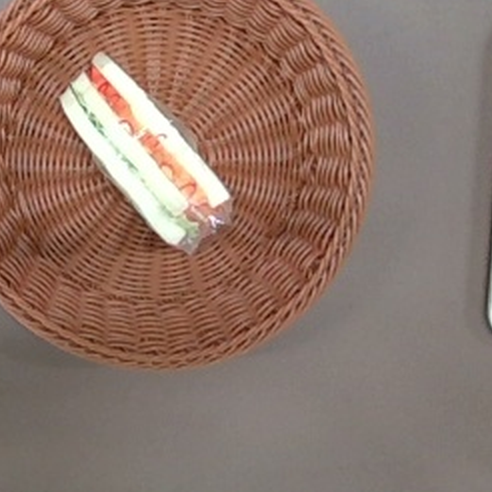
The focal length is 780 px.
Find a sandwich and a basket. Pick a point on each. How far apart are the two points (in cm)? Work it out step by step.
Sandwich: at (147, 153), depth: about 48.5 cm
Basket: at (27, 247), depth: about 57.9 cm
Offset across the image: about 10.4 cm
Depth offset = 57.9 - 48.5 = 9.4 cm
Distance = sqrt(offset across the image^2 + depth offset^2) = sqrt(10.4^2 + 9.4^2) = 14.0 cm
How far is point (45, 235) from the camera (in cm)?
58.3
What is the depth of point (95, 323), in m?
0.58
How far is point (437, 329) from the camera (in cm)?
62.8
